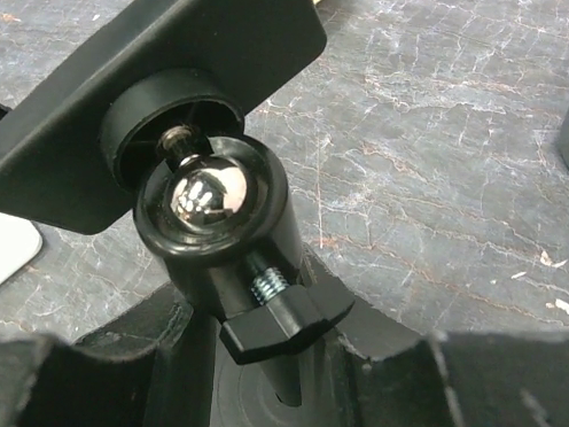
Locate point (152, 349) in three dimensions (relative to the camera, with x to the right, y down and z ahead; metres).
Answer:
(-0.019, 0.020, 0.066)

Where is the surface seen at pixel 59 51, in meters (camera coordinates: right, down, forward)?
(-0.214, -0.154, 0.407)

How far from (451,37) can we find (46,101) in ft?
1.085

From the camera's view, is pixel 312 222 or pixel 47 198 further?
pixel 312 222

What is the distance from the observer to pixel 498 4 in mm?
351

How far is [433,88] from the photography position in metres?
0.313

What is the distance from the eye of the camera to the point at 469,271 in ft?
0.792

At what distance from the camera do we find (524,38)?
327mm

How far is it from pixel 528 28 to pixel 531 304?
21.7 centimetres

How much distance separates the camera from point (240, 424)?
0.207 meters

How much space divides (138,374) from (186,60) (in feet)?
0.184

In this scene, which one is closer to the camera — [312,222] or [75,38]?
[312,222]

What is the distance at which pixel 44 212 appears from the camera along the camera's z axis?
9.1 cm

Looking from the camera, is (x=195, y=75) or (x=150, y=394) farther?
(x=195, y=75)

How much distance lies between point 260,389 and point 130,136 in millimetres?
164

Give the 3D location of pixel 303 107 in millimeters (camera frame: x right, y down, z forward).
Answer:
(13, -77, 321)

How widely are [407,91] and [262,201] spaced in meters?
0.267

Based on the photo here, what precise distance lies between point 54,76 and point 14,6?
0.507 metres

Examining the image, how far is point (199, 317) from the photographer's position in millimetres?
91

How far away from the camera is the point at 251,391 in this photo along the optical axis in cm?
21.1

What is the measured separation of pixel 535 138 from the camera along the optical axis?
11.01 inches

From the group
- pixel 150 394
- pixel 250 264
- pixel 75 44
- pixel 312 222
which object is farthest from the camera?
pixel 75 44

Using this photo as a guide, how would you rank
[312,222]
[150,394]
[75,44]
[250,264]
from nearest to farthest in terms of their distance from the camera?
[150,394]
[250,264]
[312,222]
[75,44]
